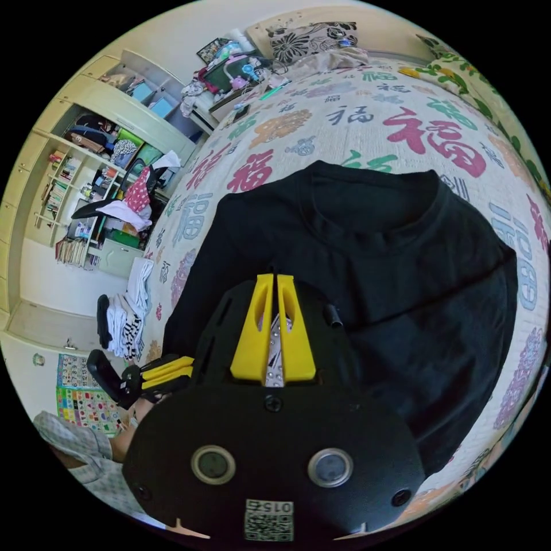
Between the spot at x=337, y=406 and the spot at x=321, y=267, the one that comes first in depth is the spot at x=337, y=406.
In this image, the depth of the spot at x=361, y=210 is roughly 6.7 inches.
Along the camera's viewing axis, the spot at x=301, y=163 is 9.7 inches out.
